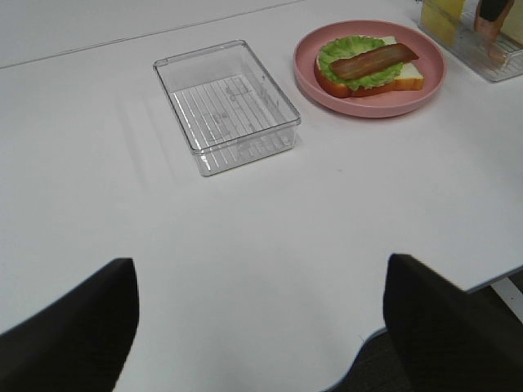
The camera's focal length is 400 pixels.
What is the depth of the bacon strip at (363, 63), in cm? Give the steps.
True size ≈ 11.7 cm
Edge pixels: (334, 72), (411, 49)
Apparent size = √((411 − 334)² + (72 − 49)²) = 80 px
Depth = focal length × true size ÷ apparent size = 400 × 11.7 ÷ 80 = 58.5 cm
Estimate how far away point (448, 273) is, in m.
0.384
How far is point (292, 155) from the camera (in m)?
0.493
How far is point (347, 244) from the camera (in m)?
0.408
